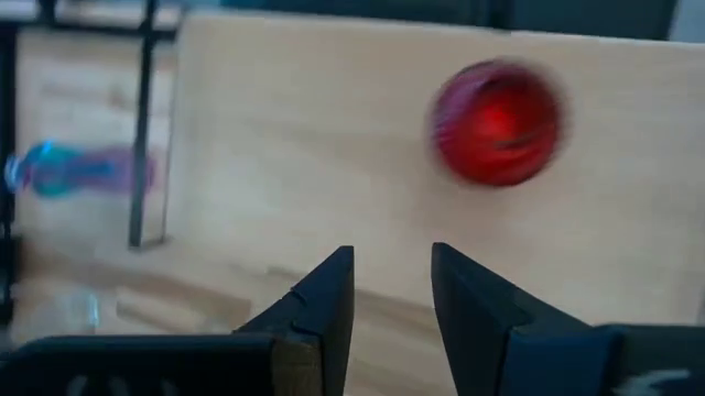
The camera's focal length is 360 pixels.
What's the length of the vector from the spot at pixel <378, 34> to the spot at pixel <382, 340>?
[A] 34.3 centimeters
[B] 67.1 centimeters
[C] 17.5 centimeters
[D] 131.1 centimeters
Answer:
A
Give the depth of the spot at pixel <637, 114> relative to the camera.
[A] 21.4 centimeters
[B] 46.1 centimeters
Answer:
A
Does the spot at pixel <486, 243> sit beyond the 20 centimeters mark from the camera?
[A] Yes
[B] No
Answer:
A
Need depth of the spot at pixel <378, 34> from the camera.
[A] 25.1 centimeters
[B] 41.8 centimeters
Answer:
A
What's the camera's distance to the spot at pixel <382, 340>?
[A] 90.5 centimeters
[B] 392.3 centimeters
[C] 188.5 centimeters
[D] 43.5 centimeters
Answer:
D
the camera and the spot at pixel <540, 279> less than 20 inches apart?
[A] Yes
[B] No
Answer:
A
